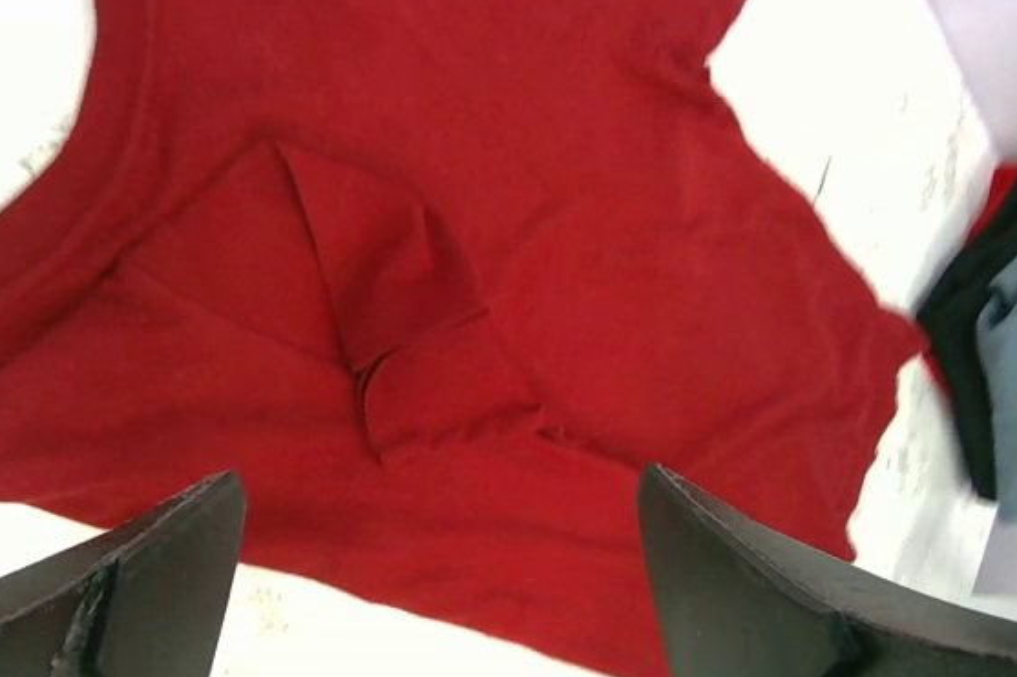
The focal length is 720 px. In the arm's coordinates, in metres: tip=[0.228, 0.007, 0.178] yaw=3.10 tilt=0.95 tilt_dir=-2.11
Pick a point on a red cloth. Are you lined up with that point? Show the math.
Red cloth: pixel (411, 238)
Going straight down, the gripper lands at: (212, 412)
Offset right in the image: about 0.086 m
Offset up in the image: about 0.073 m
Image right, in the arm's axes = (cos(yaw), sin(yaw)) = (cos(3.10), sin(3.10)) = (-0.999, 0.042)
Image up, in the arm's axes = (-sin(yaw), cos(yaw)) = (-0.042, -0.999)
Move = offset right * image right + offset up * image up = 0.086 * (-0.999, 0.042) + 0.073 * (-0.042, -0.999) = (-0.089, -0.069) m
New position = tip + move = (0.228, 0.007) + (-0.089, -0.069) = (0.139, -0.062) m
Length of the move = sqrt((-0.089)^2 + (-0.069)^2) = 0.113 m
Lined up (within 0.02 m)? 0.113 >= 0.02, so no
